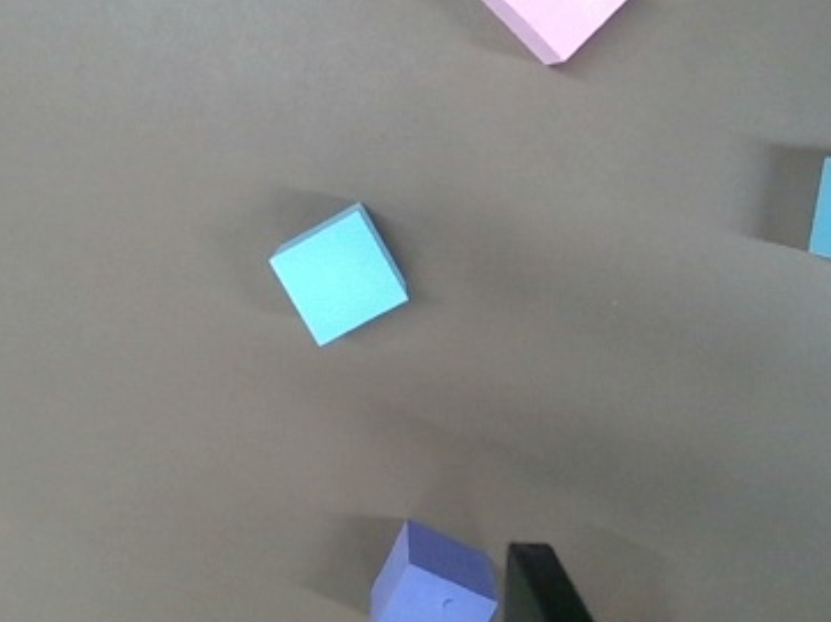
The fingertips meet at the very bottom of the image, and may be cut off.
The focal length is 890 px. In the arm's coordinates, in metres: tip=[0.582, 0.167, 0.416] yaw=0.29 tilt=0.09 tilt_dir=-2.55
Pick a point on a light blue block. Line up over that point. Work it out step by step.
Light blue block: at (340, 276)
Where the gripper would land: (335, 292)
Offset right in the image: about 0.003 m
Offset up in the image: about 0.010 m
Image right, in the arm's axes = (cos(yaw), sin(yaw)) = (cos(0.29), sin(0.29)) = (0.958, 0.286)
Image up, in the arm's axes = (-sin(yaw), cos(yaw)) = (-0.286, 0.958)
Move = offset right * image right + offset up * image up = 0.003 * (0.958, 0.286) + 0.010 * (-0.286, 0.958) = (0.000, 0.010) m
Target = tip + move = (0.582, 0.167) + (0.000, 0.010) = (0.582, 0.177) m
Distance to move = sqrt(0.000^2 + 0.010^2) = 0.010 m
Lined up to begin with (within 0.02 m)? 0.010 < 0.02, so yes
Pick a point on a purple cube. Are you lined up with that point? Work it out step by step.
Purple cube: at (437, 581)
Where the gripper would land: (335, 292)
Offset right in the image: about 0.059 m
Offset up in the image: about -0.183 m
Image right, in the arm's axes = (cos(yaw), sin(yaw)) = (cos(0.29), sin(0.29)) = (0.958, 0.286)
Image up, in the arm's axes = (-sin(yaw), cos(yaw)) = (-0.286, 0.958)
Move = offset right * image right + offset up * image up = 0.059 * (0.958, 0.286) + (-0.183) * (-0.286, 0.958) = (0.109, -0.158) m
Target = tip + move = (0.582, 0.167) + (0.109, -0.158) = (0.691, 0.009) m
Distance to move = sqrt(0.109^2 + (-0.158)^2) = 0.192 m
Lined up (within 0.02 m)? 0.192 >= 0.02, so no
